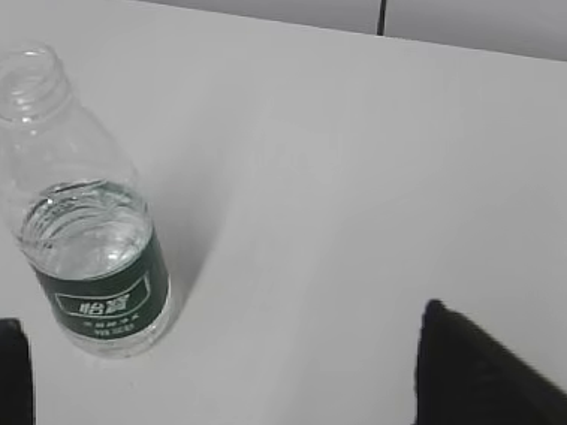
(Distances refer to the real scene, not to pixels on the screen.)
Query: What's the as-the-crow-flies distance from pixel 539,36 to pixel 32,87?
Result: 38.8 centimeters.
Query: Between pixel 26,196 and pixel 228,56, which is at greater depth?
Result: Pixel 228,56.
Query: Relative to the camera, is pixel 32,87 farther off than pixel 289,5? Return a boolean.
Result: False
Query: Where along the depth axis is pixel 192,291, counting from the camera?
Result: 40.1 centimeters.
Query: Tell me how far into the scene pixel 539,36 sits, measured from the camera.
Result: 52.6 centimeters.
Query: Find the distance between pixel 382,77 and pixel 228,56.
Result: 11.1 centimeters.
